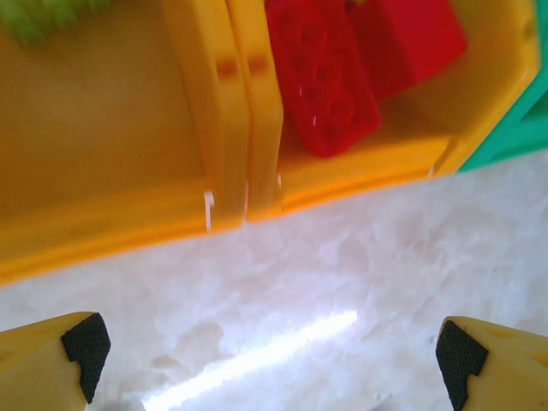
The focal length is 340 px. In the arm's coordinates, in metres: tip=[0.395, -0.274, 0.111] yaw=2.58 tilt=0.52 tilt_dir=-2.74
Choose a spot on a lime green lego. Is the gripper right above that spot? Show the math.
Lime green lego: pixel (38, 15)
Going straight down, the gripper lands at: (216, 265)
Gap right in the image ≈ -0.078 m
Gap up in the image ≈ 0.113 m
Image right, in the arm's axes = (cos(yaw), sin(yaw)) = (cos(2.58), sin(2.58)) = (-0.846, 0.533)
Image up, in the arm's axes = (-sin(yaw), cos(yaw)) = (-0.533, -0.846)
Move = gap right × image right + gap up × image up = -0.078 × (-0.846, 0.533) + 0.113 × (-0.533, -0.846) = (0.006, -0.137) m
Goal = tip + move = (0.395, -0.274) + (0.006, -0.137) = (0.401, -0.411) m
Length of the move = √(0.006² + (-0.137)²) = 0.137 m
Lined up (within 0.02 m)? 0.137 ≥ 0.02, so no
